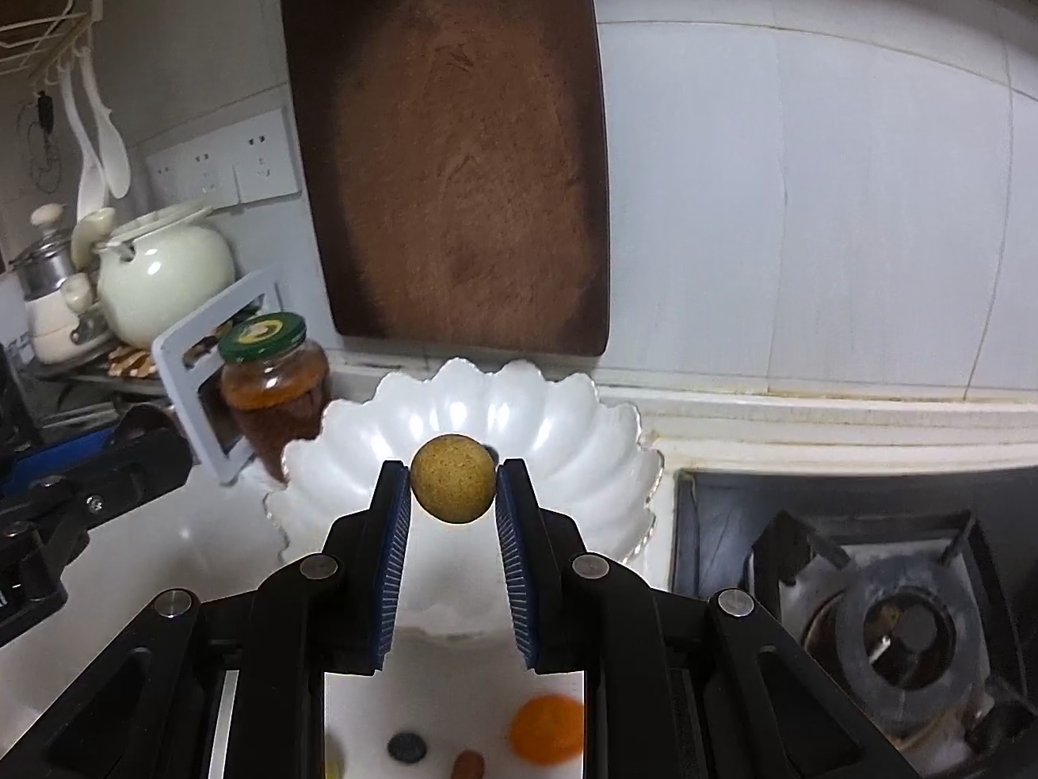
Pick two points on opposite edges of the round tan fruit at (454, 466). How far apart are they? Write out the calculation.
Physical size ≈ 2.3 cm
Edge pixels: (449, 523), (457, 434)
Size in pixels = √((457 − 449)² + (523 − 434)²) = 89 px
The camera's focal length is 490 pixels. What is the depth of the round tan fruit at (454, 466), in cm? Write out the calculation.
Distance from the camera = focal length × physical size ÷ size in pixels = 490 × 2.3 ÷ 89 = 12.7 cm
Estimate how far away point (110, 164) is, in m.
0.422
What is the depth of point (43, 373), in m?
0.451
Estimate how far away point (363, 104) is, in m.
0.369
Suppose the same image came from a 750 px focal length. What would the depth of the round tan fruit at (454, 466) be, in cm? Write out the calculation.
Distance from the camera = focal length × physical size ÷ size in pixels = 750 × 2.3 ÷ 89 = 19.4 cm
